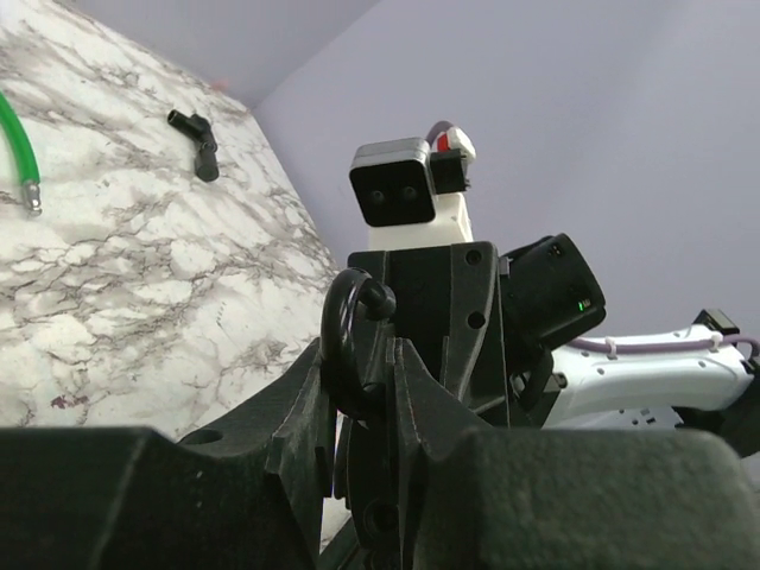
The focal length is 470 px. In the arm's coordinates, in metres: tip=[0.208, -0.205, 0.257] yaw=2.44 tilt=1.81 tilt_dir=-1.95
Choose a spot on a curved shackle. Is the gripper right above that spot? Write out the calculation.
Curved shackle: pixel (341, 334)
Going straight down, the gripper lands: below the image
Gap right in the image ≈ -0.020 m
Gap up in the image ≈ -0.026 m, after correcting for the viewing angle (in raw pixels, the point is above the landing spot)
Image right, in the arm's axes = (cos(yaw), sin(yaw)) = (cos(2.44), sin(2.44)) = (-0.764, 0.645)
Image up, in the arm's axes = (-sin(yaw), cos(yaw)) = (-0.645, -0.764)
Move = gap right * image right + gap up * image up = -0.020 * (-0.764, 0.645) + (-0.026) * (-0.645, -0.764) = (0.032, 0.007) m
Goal = tip + move = (0.208, -0.205) + (0.032, 0.007) = (0.240, -0.198) m
Distance to move = sqrt(0.032^2 + 0.007^2) = 0.033 m
Lined up (within 0.02 m)? 0.033 >= 0.02, so no
